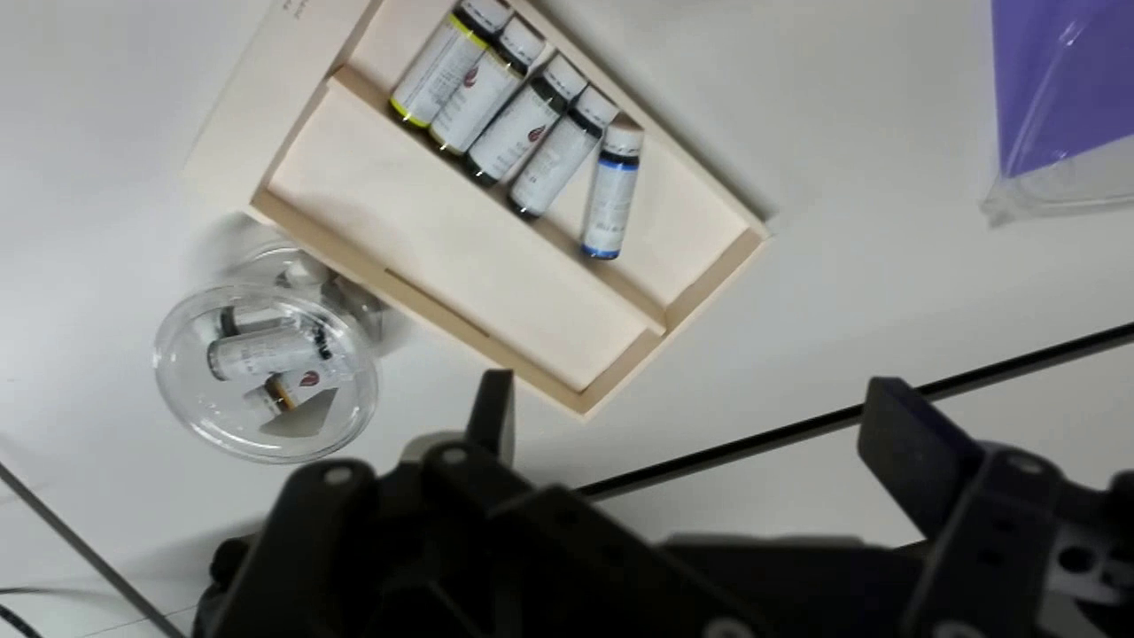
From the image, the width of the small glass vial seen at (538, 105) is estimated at 24 mm.
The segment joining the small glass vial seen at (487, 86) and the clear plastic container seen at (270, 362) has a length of 192 mm.
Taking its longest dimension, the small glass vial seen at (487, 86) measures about 77 mm.
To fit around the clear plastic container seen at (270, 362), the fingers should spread 117 mm.
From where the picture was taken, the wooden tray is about 366 mm away.
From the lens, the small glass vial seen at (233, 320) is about 362 mm away.
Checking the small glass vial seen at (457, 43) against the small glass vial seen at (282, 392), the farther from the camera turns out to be the small glass vial seen at (282, 392).
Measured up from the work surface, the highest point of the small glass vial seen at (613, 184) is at 24 mm.
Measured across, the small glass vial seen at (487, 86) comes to 24 mm.
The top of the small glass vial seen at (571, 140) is 25 mm above the work surface.
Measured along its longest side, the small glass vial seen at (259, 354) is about 65 mm.
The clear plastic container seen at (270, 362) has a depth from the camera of 360 mm.
